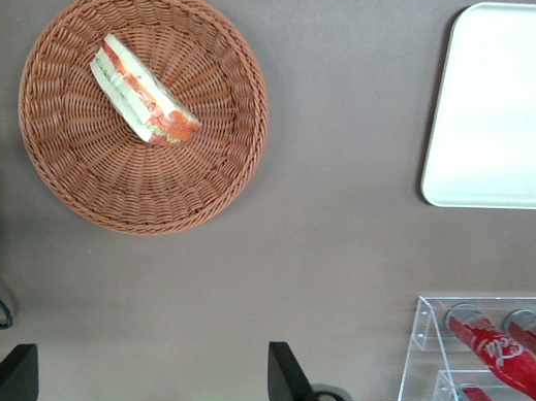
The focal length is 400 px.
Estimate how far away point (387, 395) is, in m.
0.654
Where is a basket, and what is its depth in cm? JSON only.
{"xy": [145, 192], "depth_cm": 54.1}
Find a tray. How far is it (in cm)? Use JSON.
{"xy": [485, 108], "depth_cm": 53.2}
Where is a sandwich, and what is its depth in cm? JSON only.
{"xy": [144, 89], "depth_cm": 41.9}
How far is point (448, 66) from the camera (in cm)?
51.7
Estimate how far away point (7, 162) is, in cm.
53.6
